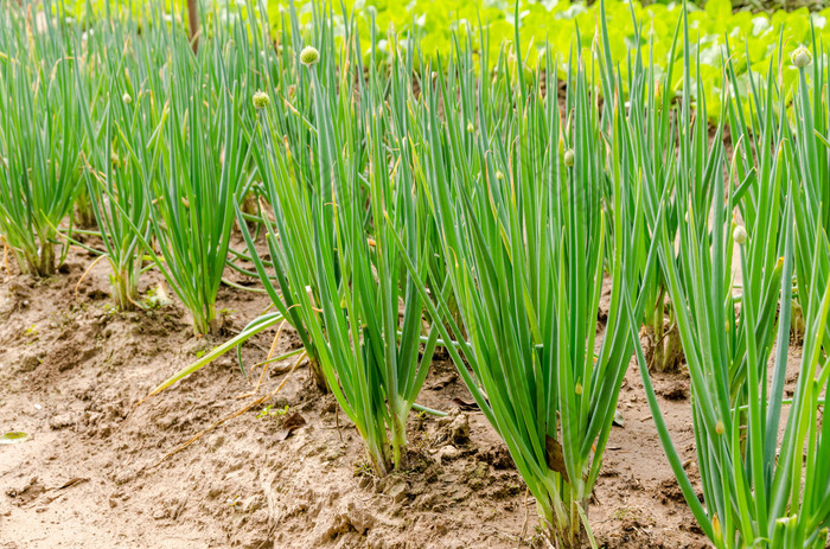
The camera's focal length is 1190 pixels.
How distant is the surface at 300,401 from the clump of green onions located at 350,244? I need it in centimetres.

32.3 centimetres

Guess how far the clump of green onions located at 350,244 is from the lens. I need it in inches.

44.6 inches

